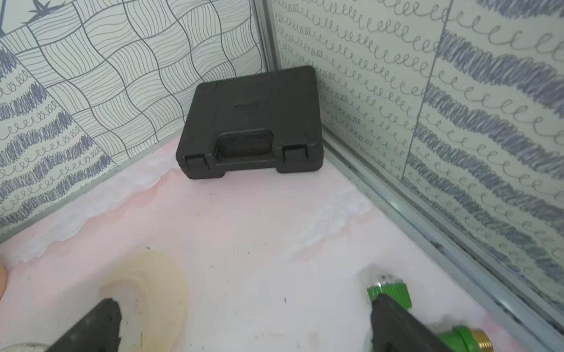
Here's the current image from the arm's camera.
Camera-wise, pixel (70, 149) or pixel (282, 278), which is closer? Pixel (282, 278)
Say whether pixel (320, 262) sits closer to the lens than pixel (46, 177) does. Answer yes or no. Yes
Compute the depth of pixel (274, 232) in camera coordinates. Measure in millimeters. About 382 millimetres
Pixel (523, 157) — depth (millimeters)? About 278 millimetres
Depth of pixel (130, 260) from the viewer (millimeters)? About 383 millimetres
